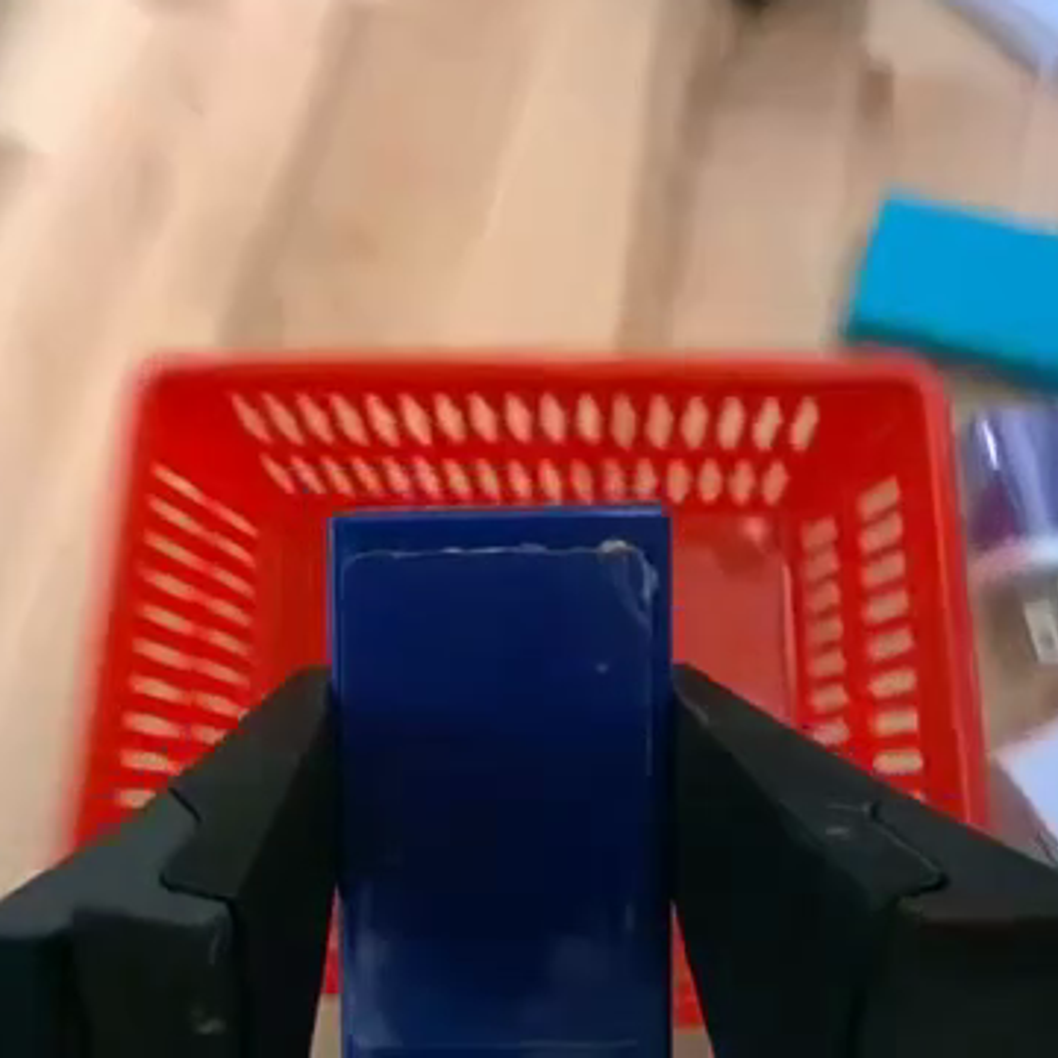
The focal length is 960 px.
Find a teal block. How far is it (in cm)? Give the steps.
Position in the image: (1021, 298)
Edges: (990, 369), (1023, 226)
Span in the image = √((1023 - 990)² + (369 - 226)²) = 147 px
Real span ≈ 3.5 cm
Distance = focal length × real span / span in the image = 960 × 3.5 / 147 = 22.9 cm
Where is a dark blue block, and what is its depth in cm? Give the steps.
Position in the image: (498, 603)
Edges: (345, 783), (662, 783)
Span in the image = 662 - 345 = 317 px
Real span ≈ 3.0 cm
Distance = focal length × real span / span in the image = 960 × 3.0 / 317 = 9.1 cm
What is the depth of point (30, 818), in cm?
22.3
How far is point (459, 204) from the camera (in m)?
0.255
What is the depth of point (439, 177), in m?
0.258
